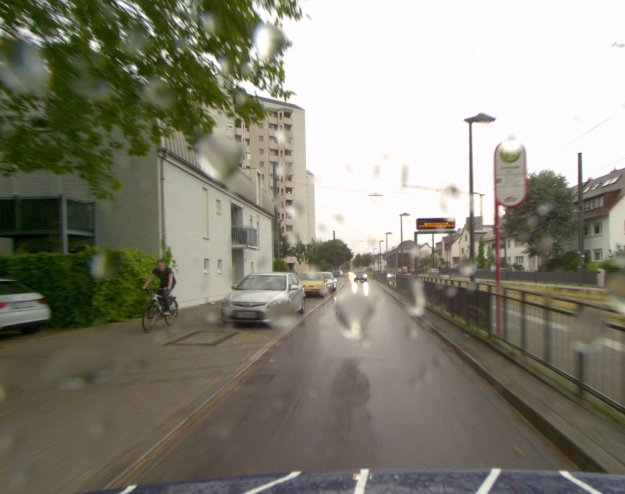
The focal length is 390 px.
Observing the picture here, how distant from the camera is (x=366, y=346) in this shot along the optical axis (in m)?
8.37

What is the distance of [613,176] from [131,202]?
162 ft

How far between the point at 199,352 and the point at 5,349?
448 cm

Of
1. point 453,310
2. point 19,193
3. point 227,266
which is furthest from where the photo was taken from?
point 227,266

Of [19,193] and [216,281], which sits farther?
[216,281]

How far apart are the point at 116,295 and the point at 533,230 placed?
39.6 meters

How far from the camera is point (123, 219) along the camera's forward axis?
14505 millimetres

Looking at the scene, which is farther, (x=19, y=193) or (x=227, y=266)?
(x=227, y=266)

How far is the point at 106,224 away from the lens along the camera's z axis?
14.6 m

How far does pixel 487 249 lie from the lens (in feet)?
232

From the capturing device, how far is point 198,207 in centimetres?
1764

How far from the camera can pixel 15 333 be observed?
9408 mm

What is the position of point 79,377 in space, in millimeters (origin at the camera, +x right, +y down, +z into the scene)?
(-3580, 2070, 6543)

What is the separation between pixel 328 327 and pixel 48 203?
9347mm

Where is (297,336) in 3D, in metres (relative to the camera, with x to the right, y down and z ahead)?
(-0.32, 2.28, 9.86)

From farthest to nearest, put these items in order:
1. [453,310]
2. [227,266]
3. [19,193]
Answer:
[227,266] > [19,193] > [453,310]

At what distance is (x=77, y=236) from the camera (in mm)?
13906

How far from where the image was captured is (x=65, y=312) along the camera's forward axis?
11.3 meters

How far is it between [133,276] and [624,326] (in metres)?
13.9

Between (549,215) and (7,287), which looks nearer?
(7,287)

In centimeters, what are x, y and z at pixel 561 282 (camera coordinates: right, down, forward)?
(1669, 234, 2377)

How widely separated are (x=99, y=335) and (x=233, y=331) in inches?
123

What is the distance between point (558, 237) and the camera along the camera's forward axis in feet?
124
